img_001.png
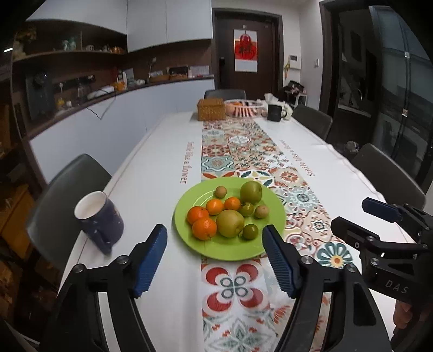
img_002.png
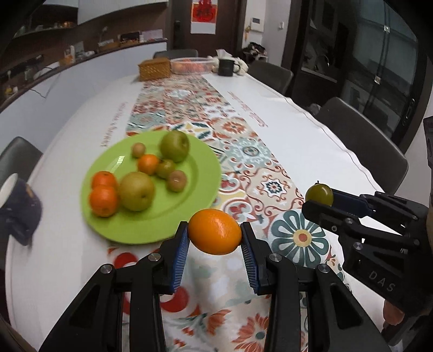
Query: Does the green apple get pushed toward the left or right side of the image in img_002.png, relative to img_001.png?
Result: left
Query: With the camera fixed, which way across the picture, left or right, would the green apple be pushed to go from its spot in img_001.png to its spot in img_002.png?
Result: left
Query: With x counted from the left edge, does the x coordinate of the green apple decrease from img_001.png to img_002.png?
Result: yes
